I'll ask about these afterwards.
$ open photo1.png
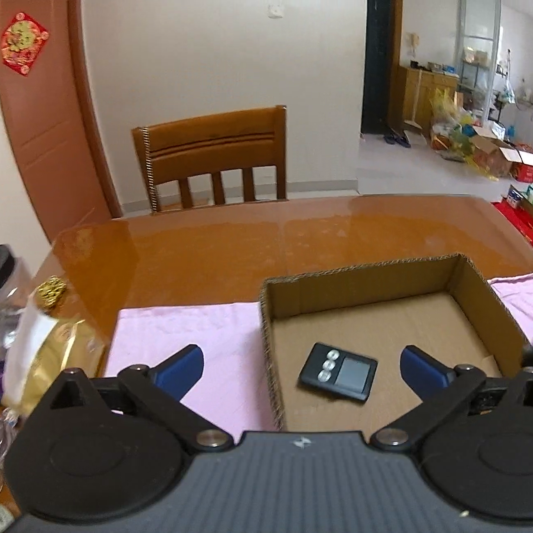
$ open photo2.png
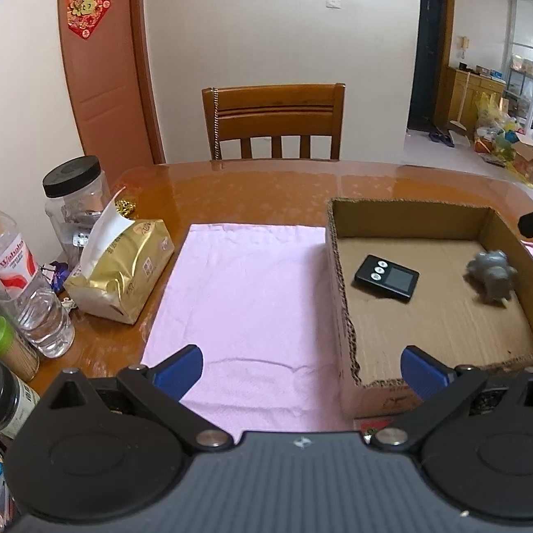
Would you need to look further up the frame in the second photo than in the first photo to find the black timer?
yes
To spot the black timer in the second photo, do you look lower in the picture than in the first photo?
no
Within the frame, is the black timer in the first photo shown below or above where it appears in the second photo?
below
